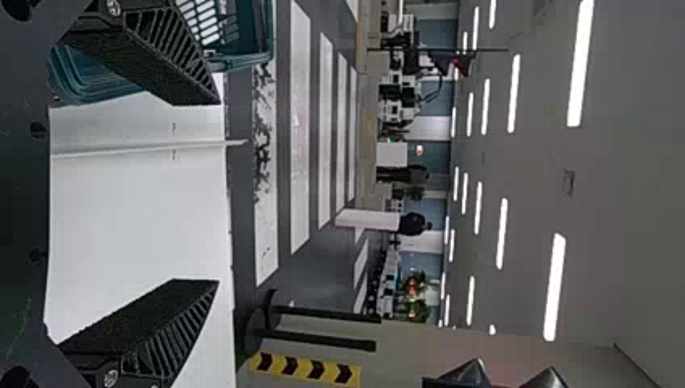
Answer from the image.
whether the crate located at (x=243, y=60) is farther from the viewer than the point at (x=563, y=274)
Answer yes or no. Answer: No
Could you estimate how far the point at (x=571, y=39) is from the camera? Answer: I'd estimate 3.79 m.
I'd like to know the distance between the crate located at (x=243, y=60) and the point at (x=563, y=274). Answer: My estimate is 4.21 m.
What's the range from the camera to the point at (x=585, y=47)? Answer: Approximately 3.40 m.
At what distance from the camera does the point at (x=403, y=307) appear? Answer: Roughly 10.10 m from the viewpoint.
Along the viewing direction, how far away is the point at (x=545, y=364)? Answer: 2.45 m.
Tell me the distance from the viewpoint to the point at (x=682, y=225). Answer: Roughly 2.12 m.
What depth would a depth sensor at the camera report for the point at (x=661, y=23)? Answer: Close to 2.41 m.
